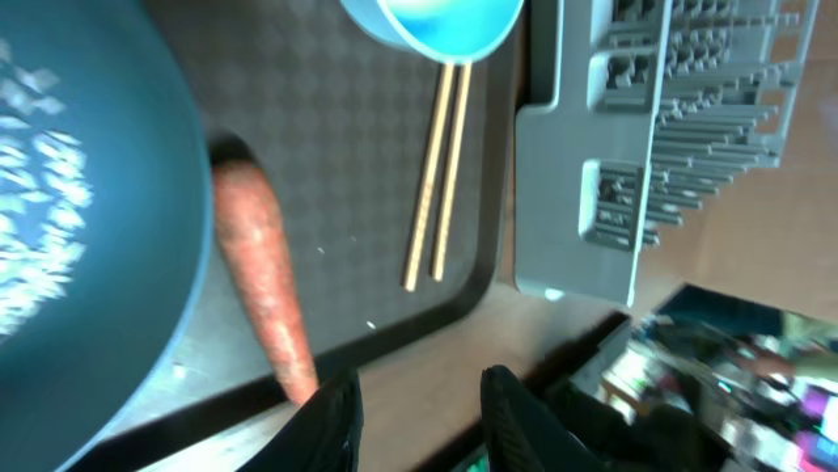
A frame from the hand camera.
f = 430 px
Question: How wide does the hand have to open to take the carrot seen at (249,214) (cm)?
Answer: Approx. 2.4cm.

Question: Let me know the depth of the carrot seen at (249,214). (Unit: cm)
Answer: Approx. 17.9cm.

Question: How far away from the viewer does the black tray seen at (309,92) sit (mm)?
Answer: Approx. 209mm.

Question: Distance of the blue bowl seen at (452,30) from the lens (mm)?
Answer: Approx. 228mm.

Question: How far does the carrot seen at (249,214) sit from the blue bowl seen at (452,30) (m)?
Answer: Approx. 0.143m.

